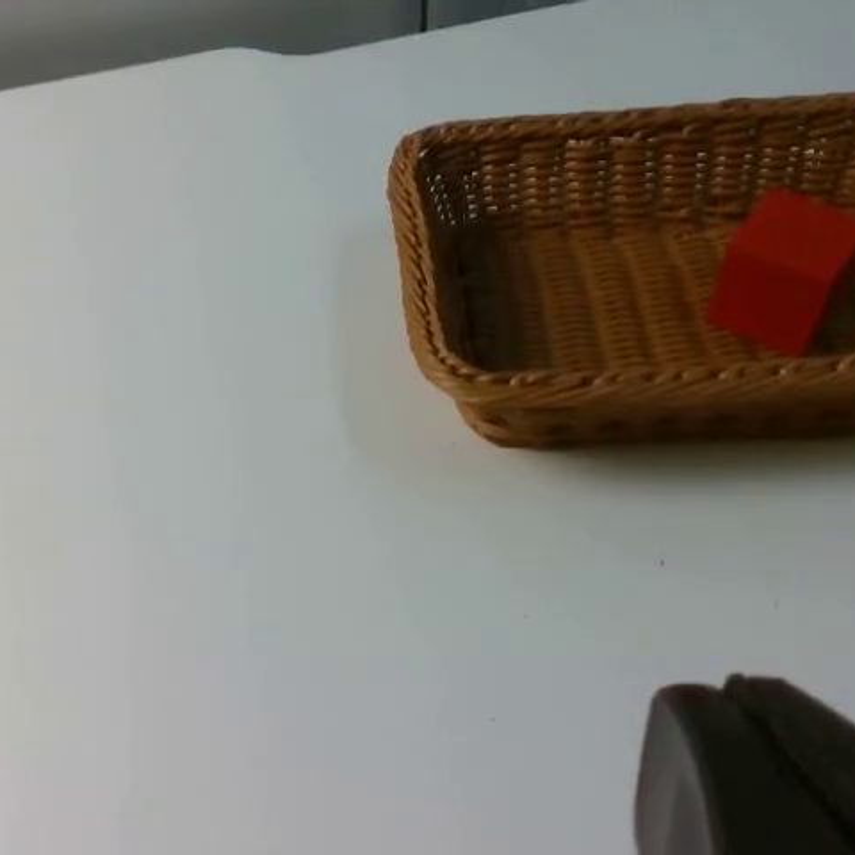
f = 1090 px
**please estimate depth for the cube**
About 0.512m.

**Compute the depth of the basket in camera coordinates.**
About 0.475m.

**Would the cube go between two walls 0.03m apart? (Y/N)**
N.

